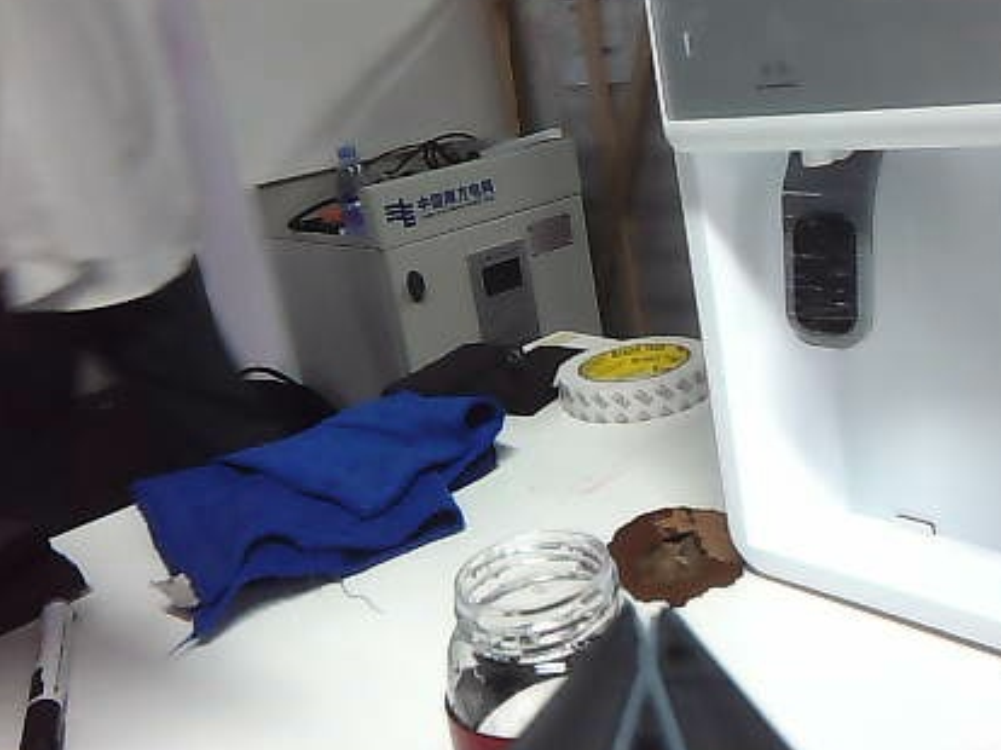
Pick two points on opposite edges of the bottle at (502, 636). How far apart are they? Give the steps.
Real span ~ 6.0 cm
Edges: (444, 707), (586, 536)
Span in pixels = sqrt((586 - 444)**2 + (707 - 536)**2) = 222 px
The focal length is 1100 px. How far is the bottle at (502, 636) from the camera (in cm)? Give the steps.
Depth = focal length * real span / span in pixels = 1100 * 6.0 / 222 = 29.7 cm
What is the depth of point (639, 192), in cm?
207.5
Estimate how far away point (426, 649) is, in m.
0.518
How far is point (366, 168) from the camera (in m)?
2.055
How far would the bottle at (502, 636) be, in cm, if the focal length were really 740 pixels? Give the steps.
Depth = focal length * real span / span in pixels = 740 * 6.0 / 222 = 20.0 cm
